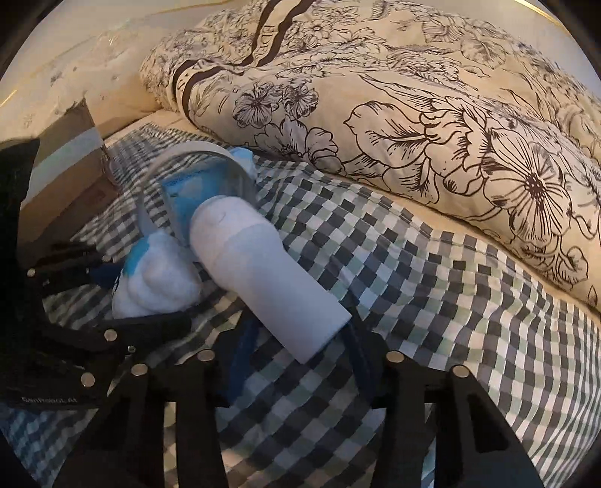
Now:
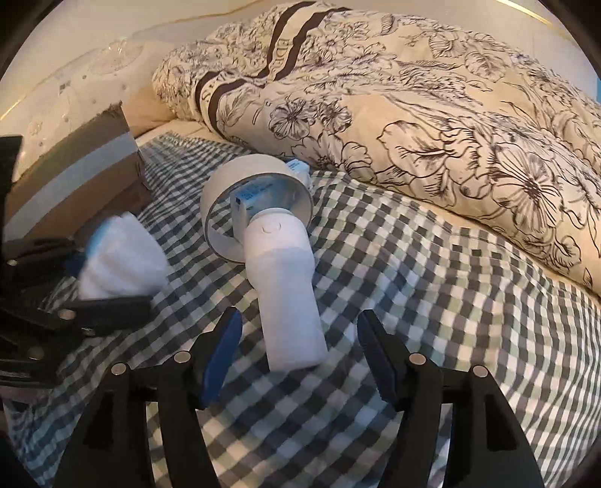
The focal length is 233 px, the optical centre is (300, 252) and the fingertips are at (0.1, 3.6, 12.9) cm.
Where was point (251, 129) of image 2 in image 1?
[217, 118]
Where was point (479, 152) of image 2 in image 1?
[470, 138]
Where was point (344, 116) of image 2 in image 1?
[309, 99]
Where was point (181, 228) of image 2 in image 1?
[135, 225]
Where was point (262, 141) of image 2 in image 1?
[227, 130]
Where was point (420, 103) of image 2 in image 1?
[399, 81]
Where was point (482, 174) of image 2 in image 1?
[473, 165]
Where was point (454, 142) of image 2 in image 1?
[437, 126]
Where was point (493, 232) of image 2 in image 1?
[483, 237]
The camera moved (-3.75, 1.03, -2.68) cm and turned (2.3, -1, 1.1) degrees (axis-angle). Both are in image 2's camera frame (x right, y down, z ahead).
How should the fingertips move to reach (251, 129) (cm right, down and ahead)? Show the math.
Same point in image 1: (217, 118)
Lens distortion: too large to triangulate
Depth by eye ~ 28.0 cm
Right of the camera ~ -6.6 cm
Down from the camera ~ -16.7 cm
From the fingertips = (right, down, depth) - fingertips = (-6.6, -16.7, 28.0) - (0.1, 3.6, 12.9) = (-6.7, -20.3, 15.1) cm
Between the fingers? no
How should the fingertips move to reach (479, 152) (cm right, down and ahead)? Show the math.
Same point in image 1: (470, 138)
Lens distortion: too large to triangulate
Depth by eye ~ 14.1 cm
Right of the camera ~ 15.5 cm
Down from the camera ~ -8.6 cm
From the fingertips = (right, down, depth) - fingertips = (15.5, -8.6, 14.1) - (0.1, 3.6, 12.9) = (15.4, -12.2, 1.2) cm
Between the fingers? no
